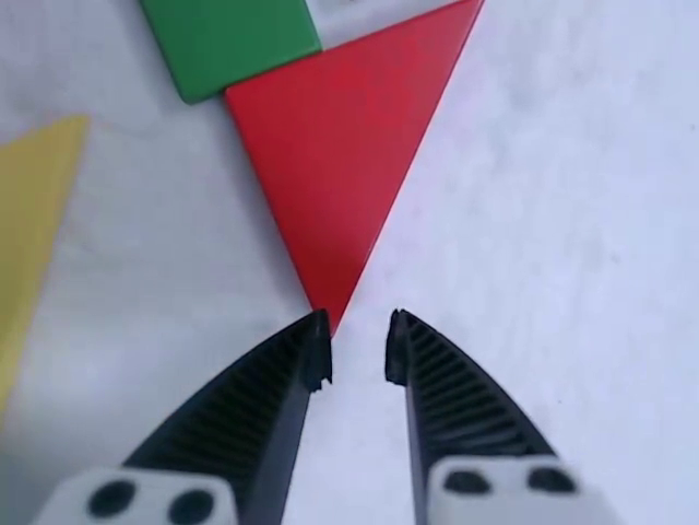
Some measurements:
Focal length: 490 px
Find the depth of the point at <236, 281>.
Its depth is about 12.9 cm.
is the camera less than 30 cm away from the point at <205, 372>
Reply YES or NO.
YES
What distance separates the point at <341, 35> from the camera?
It's about 12.2 cm away.
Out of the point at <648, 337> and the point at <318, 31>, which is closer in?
The point at <318, 31>, I think.
